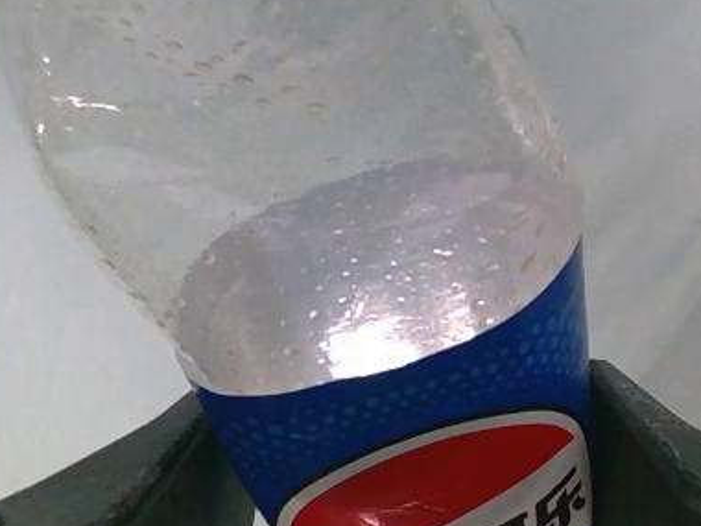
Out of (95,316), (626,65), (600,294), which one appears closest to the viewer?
(95,316)

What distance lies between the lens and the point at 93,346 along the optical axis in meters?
0.190

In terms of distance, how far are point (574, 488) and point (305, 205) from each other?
2.21 inches

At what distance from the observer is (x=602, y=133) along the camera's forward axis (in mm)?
218

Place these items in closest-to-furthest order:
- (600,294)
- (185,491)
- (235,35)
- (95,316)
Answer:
(185,491)
(235,35)
(95,316)
(600,294)

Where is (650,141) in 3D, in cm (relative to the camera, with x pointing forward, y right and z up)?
(22.5, 8.8, 3.6)

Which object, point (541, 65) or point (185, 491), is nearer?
point (185, 491)

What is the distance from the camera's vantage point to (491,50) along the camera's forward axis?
0.191m

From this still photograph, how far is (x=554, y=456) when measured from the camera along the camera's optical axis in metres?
0.107

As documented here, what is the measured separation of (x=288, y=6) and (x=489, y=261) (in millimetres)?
85

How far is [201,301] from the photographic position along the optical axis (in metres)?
0.103

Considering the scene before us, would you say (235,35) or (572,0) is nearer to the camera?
(235,35)

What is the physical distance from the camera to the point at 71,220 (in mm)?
175

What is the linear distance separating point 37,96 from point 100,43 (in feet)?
0.054

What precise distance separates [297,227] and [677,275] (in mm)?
193

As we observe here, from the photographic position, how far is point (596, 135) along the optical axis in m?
0.217

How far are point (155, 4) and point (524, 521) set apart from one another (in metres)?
0.116

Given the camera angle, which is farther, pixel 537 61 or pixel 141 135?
pixel 537 61

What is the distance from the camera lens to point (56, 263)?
178 mm

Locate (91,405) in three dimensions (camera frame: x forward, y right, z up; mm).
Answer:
(196, -61, -34)

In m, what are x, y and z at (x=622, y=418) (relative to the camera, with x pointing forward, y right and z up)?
(0.107, 0.038, -0.022)

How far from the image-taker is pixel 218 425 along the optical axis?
10.5 centimetres

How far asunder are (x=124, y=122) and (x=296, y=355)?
0.087m
